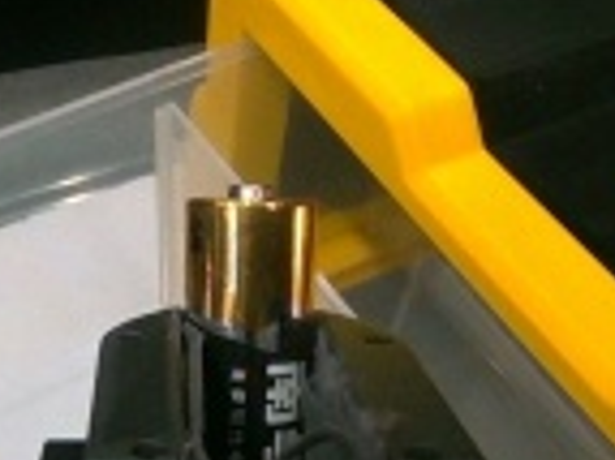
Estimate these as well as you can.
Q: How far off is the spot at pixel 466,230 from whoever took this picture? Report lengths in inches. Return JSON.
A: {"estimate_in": 6.5}
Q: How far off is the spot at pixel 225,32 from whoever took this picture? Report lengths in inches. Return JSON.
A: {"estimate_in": 8.6}
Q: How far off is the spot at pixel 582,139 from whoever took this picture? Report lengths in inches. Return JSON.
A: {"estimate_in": 7.2}
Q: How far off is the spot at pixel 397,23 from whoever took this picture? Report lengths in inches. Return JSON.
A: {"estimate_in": 7.4}
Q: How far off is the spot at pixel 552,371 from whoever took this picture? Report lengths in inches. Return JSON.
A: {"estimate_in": 6.1}
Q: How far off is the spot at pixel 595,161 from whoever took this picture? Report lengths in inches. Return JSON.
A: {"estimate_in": 7.1}
